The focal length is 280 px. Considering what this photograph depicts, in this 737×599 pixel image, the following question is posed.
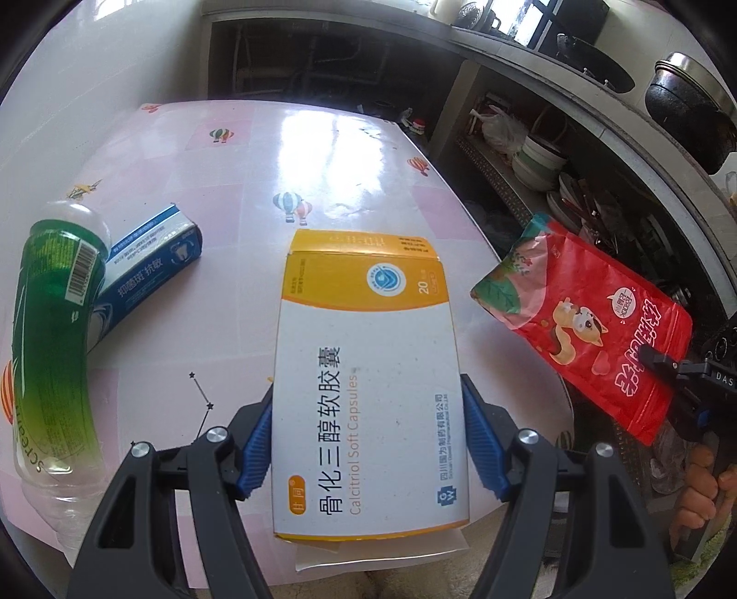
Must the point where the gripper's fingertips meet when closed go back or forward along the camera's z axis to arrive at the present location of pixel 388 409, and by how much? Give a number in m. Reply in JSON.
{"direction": "back", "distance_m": 0.037}

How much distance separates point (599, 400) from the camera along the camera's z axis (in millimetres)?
156

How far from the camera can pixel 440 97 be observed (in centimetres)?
105.4

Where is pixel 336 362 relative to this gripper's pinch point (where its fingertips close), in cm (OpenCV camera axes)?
(-1.1, -1.6, -3.1)

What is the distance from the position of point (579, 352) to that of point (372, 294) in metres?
0.18

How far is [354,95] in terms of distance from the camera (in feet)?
3.65

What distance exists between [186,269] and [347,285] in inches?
6.41

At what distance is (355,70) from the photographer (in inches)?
38.82

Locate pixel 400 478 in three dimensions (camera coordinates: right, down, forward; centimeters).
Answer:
(1.1, 5.7, 8.3)

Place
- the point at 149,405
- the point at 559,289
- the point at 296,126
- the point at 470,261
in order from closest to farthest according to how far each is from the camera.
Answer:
the point at 149,405 < the point at 559,289 < the point at 470,261 < the point at 296,126

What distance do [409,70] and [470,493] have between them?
1.56 m

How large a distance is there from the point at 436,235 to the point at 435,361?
0.22 metres

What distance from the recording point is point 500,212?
1.14 meters

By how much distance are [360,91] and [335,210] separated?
1282mm

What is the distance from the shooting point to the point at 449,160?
1.00m

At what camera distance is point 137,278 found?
0.15 m

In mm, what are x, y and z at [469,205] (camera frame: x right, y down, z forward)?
(458, -481, 1176)

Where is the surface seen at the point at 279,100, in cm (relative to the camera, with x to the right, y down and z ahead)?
(-48.4, -112.8, 115.3)

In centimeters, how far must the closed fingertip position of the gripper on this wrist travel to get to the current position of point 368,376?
3.4

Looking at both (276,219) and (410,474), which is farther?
(276,219)

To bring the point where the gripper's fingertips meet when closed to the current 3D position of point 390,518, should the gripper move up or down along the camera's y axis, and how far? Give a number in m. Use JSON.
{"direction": "down", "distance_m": 0.035}

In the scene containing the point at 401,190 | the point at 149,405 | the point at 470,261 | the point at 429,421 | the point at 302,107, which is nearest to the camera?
the point at 429,421

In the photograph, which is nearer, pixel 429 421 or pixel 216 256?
pixel 429 421

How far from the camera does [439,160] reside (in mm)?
996

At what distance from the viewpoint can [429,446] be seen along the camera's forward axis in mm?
90

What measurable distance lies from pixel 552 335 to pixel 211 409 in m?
0.25

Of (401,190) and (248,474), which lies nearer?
(248,474)
